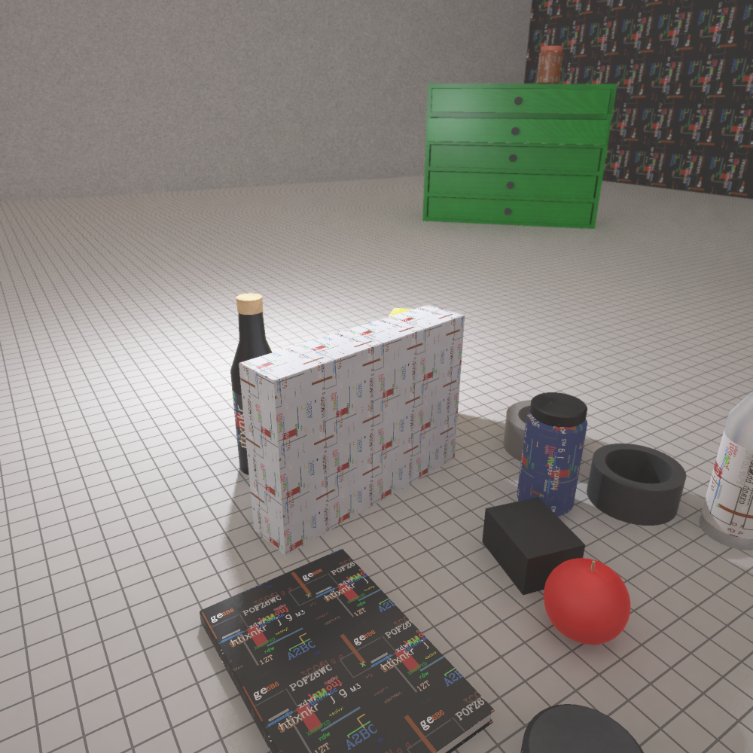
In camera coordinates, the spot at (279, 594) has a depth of 57 cm.
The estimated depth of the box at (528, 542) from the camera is 60 cm.
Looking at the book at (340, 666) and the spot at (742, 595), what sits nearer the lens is the book at (340, 666).
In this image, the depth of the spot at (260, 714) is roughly 46 cm.
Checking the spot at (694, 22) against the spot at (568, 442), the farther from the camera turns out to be the spot at (694, 22).
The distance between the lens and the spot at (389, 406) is 69 cm.
